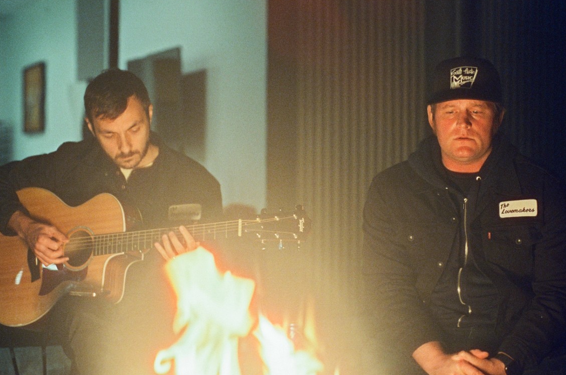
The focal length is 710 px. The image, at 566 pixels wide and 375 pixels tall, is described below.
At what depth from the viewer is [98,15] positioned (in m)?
8.60

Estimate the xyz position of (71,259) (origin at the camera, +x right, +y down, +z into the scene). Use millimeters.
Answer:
(-864, 293, 2892)

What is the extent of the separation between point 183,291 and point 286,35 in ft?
4.62

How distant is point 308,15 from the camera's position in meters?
3.67

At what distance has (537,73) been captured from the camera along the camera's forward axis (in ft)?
13.8

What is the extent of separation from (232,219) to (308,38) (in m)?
1.29

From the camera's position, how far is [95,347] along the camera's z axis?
2630mm

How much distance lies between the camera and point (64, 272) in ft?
9.41

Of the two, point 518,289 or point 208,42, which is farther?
point 208,42

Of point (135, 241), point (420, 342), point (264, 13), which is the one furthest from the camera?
point (264, 13)

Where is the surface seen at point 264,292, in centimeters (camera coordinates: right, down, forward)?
(-10, 55, 367)

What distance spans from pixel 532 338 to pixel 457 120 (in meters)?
0.80

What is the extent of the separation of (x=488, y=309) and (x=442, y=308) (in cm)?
16

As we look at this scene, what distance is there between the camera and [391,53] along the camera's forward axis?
3.90m

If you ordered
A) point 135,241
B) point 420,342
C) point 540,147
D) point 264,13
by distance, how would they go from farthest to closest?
point 540,147, point 264,13, point 135,241, point 420,342

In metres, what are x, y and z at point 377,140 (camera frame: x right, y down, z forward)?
(0.52, -0.26, 3.89)

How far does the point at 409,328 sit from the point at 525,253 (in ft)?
1.60

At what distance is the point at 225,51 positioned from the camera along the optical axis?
4.02 metres

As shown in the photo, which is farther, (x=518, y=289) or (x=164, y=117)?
(x=164, y=117)

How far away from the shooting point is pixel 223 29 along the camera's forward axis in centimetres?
404

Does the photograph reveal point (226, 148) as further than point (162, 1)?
No

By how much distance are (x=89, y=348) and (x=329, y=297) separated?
1.52 m

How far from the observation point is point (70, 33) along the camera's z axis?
8.66 m
